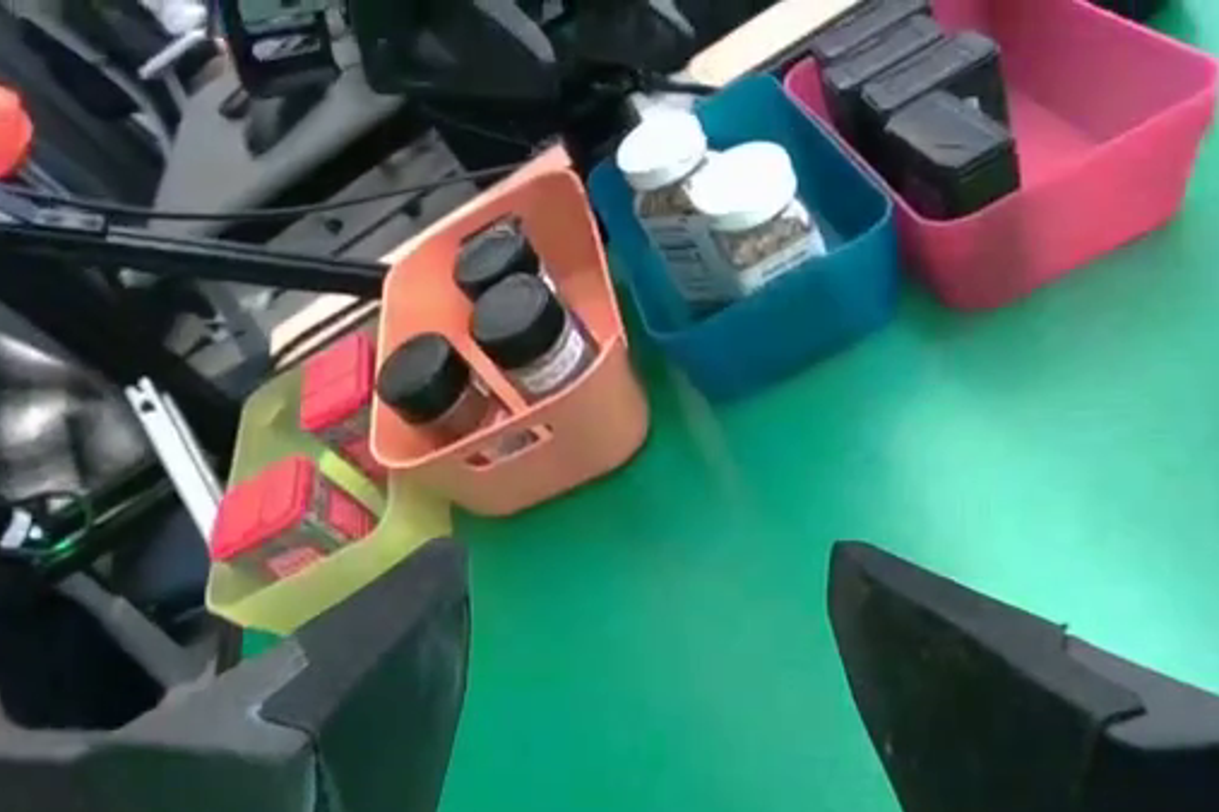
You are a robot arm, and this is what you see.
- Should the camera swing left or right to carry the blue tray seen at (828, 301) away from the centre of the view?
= left
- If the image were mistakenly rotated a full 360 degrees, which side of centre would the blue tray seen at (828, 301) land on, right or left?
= right
